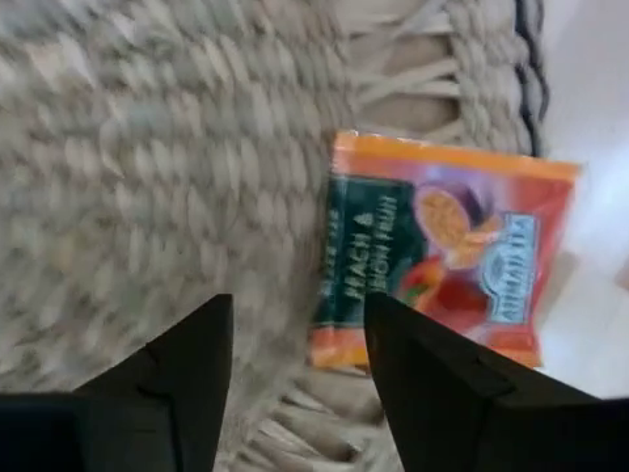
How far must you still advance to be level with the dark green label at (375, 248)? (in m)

0.006 m

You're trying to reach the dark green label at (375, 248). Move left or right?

right

